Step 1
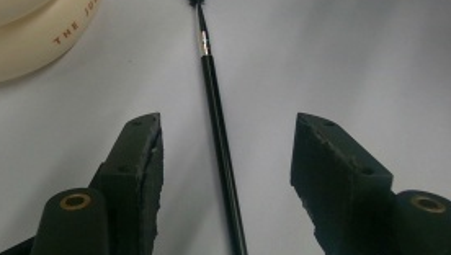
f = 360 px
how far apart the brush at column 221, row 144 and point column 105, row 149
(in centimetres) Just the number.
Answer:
4.9
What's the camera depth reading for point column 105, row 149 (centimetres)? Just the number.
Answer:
14.3
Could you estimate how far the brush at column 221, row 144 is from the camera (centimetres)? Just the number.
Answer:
15.2
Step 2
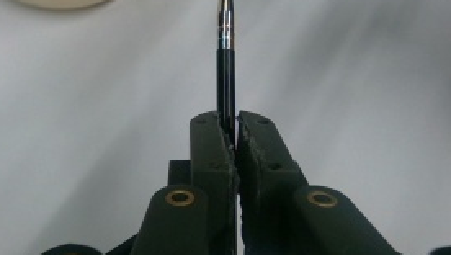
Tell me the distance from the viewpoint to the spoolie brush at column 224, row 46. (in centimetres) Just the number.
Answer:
9.7
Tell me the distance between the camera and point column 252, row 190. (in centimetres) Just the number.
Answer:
8.0
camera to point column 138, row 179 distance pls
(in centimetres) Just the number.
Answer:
17.0
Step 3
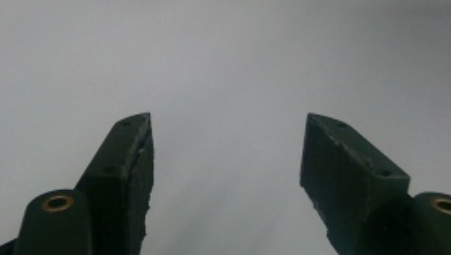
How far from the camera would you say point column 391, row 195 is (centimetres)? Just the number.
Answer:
7.4
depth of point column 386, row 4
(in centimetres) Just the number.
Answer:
34.4
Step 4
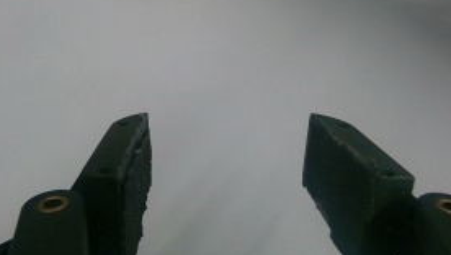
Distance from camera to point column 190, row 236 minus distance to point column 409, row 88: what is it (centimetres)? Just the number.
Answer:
-9.4
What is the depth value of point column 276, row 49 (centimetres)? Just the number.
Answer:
28.6
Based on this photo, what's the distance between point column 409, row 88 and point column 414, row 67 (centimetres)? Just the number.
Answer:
2.7
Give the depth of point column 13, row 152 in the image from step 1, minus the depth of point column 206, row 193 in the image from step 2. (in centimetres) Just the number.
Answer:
6.5
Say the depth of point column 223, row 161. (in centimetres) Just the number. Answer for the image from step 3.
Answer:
21.9
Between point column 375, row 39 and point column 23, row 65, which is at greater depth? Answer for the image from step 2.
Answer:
point column 375, row 39
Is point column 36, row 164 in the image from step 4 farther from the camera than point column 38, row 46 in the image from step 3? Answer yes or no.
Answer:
No.
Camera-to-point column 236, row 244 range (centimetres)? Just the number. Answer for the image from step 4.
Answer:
19.1
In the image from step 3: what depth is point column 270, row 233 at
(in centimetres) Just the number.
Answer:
19.8
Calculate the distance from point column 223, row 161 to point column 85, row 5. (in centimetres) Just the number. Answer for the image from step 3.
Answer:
17.7
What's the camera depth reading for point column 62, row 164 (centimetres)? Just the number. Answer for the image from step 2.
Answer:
16.5
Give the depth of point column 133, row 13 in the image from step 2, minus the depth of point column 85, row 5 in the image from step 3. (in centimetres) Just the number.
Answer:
-7.9
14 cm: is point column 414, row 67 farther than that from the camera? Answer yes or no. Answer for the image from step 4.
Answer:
Yes.
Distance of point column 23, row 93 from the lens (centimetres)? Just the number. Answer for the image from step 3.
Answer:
22.3
